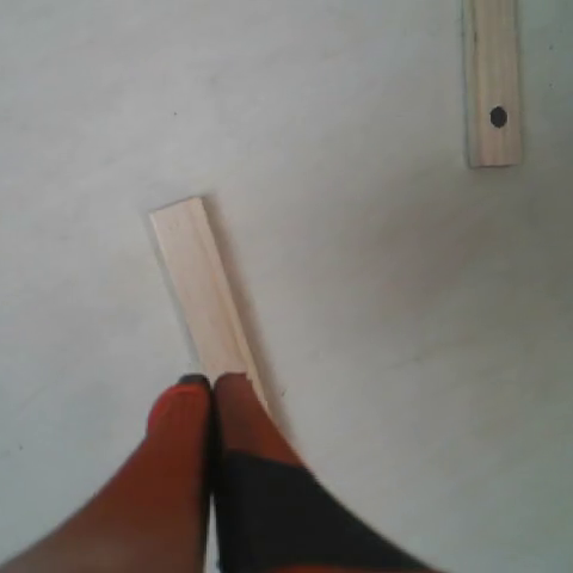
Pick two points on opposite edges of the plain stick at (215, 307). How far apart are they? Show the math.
Physical size ≈ 1.7 cm
Edge pixels: (184, 318), (233, 302)
Size in the image = √((233 - 184)² + (318 - 302)²) = 52 px
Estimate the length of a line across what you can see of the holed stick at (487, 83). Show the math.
Physical size ≈ 2.1 cm
Edge pixels: (465, 84), (521, 82)
Size in the image = √((521 - 465)² + (84 - 82)²) = 56 px
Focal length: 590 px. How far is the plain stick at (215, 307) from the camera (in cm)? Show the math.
Depth = focal length × physical size / size in the image = 590 × 1.7 / 52 = 19.3 cm
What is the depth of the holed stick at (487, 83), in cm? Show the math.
Depth = focal length × physical size / size in the image = 590 × 2.1 / 56 = 22.1 cm
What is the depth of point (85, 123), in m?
0.19
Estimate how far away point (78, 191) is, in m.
0.19
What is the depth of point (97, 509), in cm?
7.1
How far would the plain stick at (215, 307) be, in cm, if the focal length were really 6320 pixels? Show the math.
Depth = focal length × physical size / size in the image = 6320 × 1.7 / 52 = 206.6 cm
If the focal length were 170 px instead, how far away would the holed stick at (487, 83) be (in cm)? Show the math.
Depth = focal length × physical size / size in the image = 170 × 2.1 / 56 = 6.4 cm
